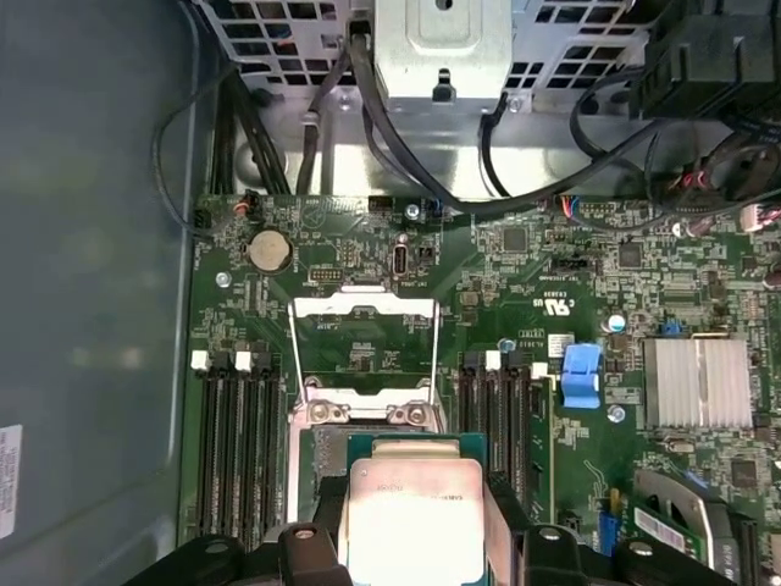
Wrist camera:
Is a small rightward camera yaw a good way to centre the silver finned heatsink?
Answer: yes
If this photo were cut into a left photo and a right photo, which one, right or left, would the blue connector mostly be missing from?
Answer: left
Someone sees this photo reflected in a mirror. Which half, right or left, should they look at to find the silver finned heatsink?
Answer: left
